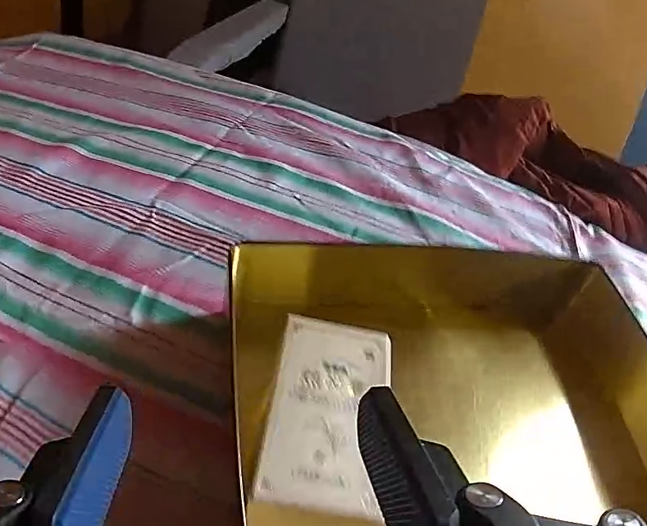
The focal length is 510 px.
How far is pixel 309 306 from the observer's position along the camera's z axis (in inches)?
12.48

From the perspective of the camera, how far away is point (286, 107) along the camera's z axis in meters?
0.53

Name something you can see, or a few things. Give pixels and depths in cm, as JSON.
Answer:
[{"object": "brown cloth", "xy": [608, 181], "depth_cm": 61.0}]

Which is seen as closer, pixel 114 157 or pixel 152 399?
pixel 152 399

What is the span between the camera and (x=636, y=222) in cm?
58.5

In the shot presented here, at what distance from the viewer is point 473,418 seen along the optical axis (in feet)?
0.93

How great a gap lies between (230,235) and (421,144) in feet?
0.90

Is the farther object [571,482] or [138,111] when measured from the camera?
[138,111]

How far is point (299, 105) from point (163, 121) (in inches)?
6.18

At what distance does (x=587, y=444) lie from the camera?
0.932 feet

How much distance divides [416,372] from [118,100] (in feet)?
1.31

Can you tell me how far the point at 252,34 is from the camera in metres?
0.80

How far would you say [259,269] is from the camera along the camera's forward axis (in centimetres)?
28.9

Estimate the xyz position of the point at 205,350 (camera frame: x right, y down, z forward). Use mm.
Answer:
(-67, 51, 281)

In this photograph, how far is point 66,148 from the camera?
398 mm

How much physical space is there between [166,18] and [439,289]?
51.12 inches

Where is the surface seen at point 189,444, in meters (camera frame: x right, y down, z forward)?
(-0.065, 0.091, 0.235)
